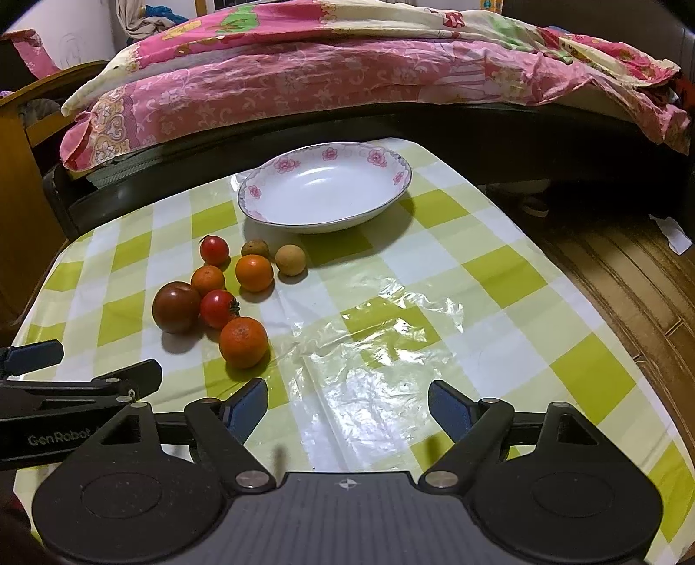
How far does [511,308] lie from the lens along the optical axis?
8.78 inches

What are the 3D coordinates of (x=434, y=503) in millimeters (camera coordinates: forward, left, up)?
(49, -15, -36)

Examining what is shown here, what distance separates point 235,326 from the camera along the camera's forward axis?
0.682 feet

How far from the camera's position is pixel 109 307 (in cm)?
25.9

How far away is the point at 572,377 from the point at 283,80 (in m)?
0.45

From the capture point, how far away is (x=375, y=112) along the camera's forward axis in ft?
1.32

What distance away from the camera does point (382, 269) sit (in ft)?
0.87

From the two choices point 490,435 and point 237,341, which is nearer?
point 490,435

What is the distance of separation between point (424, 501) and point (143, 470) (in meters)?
0.06

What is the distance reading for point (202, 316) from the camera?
231 millimetres

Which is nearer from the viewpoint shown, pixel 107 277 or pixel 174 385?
pixel 174 385

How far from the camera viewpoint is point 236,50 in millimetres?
326

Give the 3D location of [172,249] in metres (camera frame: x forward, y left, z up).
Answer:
(0.313, 0.199, 0.063)

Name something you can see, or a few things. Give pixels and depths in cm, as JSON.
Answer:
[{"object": "empty white dish", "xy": [325, 191], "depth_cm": 34.4}, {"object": "dark tomato", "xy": [175, 307], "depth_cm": 21.7}, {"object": "red tomato", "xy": [218, 309], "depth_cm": 22.6}]

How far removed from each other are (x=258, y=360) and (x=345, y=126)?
1.153ft

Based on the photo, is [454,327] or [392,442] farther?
[454,327]

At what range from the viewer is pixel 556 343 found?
0.20m

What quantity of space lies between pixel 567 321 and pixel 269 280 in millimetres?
241
